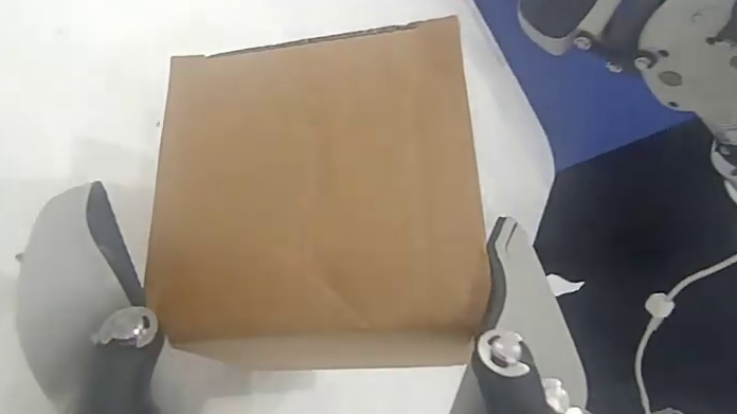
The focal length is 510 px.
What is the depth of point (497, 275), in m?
0.11
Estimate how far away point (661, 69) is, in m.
0.26
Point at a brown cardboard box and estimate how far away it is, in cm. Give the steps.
Position in the image: (316, 230)
Edges: (153, 221), (479, 188)
Size in the image = √((479 − 153)² + (221 − 188)²) = 328 px
Actual size ≈ 7.4 cm
Distance from the camera = focal length × actual size ÷ size in the image = 510 × 7.4 ÷ 328 = 11.5 cm
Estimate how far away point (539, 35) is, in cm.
27.7
